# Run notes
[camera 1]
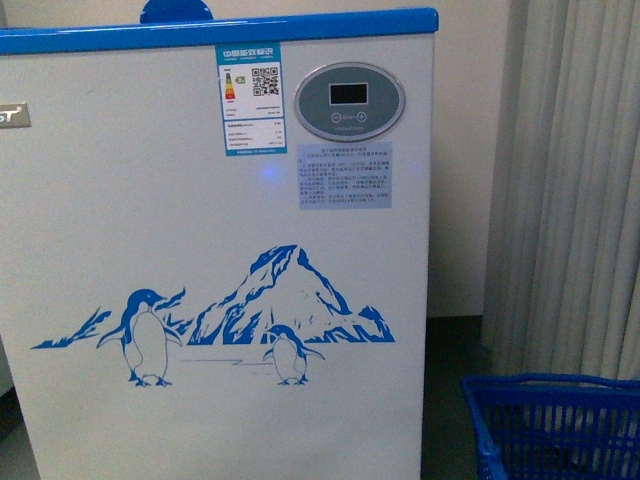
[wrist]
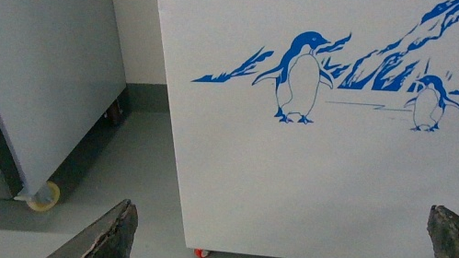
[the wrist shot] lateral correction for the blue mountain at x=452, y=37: Right by 217 mm
